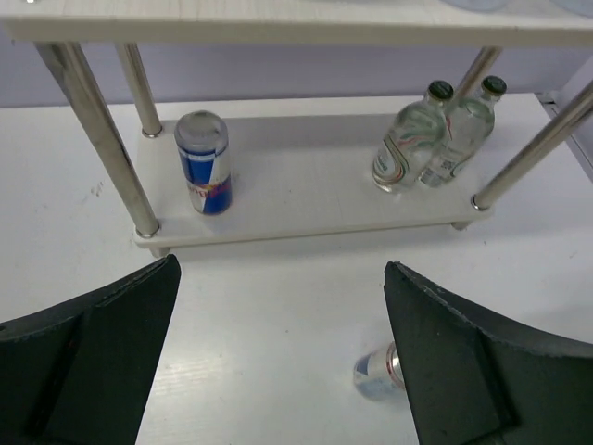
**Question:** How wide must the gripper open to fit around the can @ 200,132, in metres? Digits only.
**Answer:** 0.05

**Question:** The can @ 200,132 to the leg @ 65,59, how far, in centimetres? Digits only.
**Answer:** 14

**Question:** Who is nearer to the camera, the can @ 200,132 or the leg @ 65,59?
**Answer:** leg

